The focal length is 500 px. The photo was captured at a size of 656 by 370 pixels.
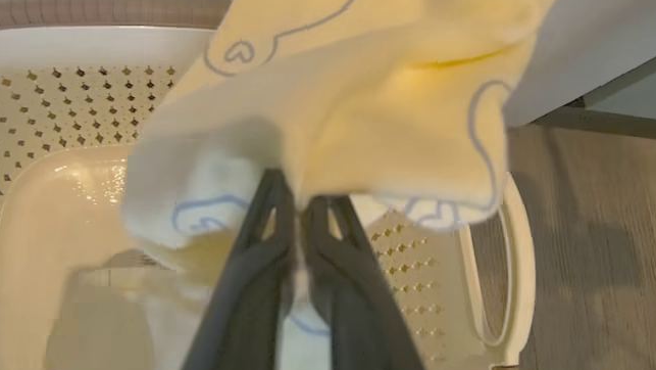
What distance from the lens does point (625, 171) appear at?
1.773 ft

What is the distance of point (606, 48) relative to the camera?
311 millimetres

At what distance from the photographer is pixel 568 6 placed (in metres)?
0.27

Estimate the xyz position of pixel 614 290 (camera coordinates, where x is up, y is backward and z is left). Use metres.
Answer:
(-0.101, -0.491, -0.275)

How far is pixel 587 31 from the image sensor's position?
29.2 cm

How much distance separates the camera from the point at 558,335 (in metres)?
0.46

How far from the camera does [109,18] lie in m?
0.25

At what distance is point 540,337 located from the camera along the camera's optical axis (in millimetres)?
451

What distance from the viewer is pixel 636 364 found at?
0.48m

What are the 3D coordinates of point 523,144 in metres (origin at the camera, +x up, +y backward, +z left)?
(0.041, -0.505, -0.197)

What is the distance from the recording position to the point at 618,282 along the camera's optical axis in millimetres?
495

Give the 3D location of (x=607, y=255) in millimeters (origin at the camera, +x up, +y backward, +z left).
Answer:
(-68, -501, -275)
